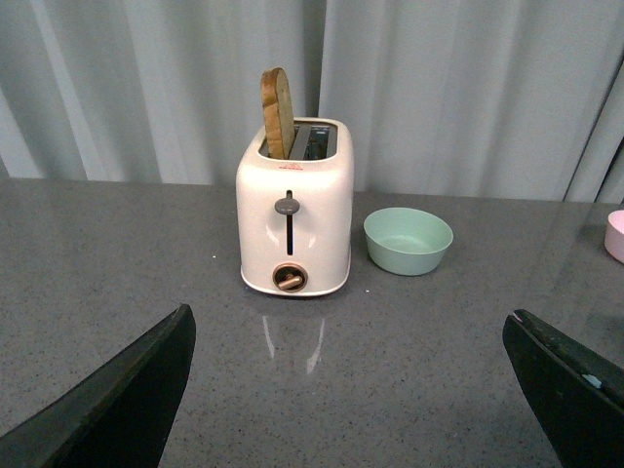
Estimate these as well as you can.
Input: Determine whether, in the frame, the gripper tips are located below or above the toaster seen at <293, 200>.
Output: Below.
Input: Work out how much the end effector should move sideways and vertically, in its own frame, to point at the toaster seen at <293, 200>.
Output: 2.5 centimetres left, then 8.6 centimetres down.
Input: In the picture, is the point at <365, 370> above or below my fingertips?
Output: Below.
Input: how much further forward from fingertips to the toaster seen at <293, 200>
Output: ~26.8 centimetres.
